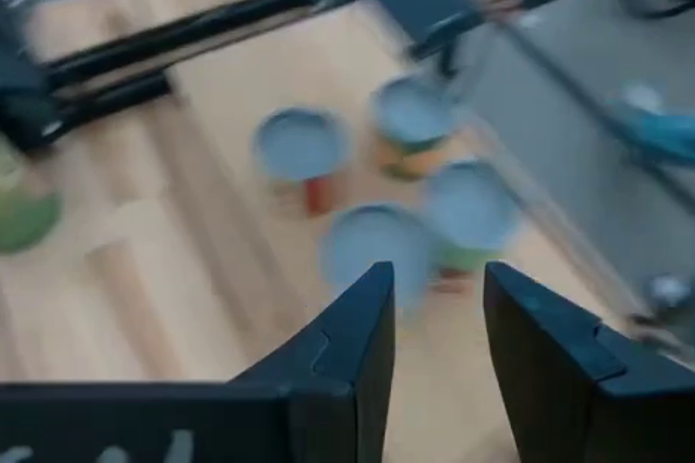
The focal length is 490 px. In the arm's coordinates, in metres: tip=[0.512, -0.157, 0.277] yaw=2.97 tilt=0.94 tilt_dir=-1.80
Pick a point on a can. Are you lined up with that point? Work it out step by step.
Can: pixel (301, 146)
Spot straight below the gripper: (385, 442)
Gap right in the image ~ -0.066 m
Gap up in the image ~ 0.178 m
Image right, in the arm's axes = (cos(yaw), sin(yaw)) = (cos(2.97), sin(2.97)) = (-0.985, 0.171)
Image up, in the arm's axes = (-sin(yaw), cos(yaw)) = (-0.171, -0.985)
Move = gap right * image right + gap up * image up = -0.066 * (-0.985, 0.171) + 0.178 * (-0.171, -0.985) = (0.035, -0.187) m
Goal = tip + move = (0.512, -0.157) + (0.035, -0.187) = (0.547, -0.344) m
Distance to move = sqrt(0.035**2 + (-0.187)**2) = 0.190 m
Lined up (within 0.02 m)? 0.190 >= 0.02, so no
